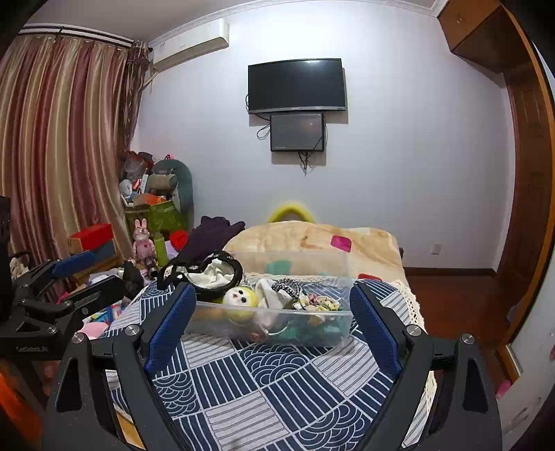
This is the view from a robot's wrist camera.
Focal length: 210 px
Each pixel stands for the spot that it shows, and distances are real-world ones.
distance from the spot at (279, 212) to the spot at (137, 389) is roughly 65.5 in
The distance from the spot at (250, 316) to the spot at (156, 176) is 74.2 in.
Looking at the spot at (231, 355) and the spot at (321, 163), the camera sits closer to the spot at (231, 355).
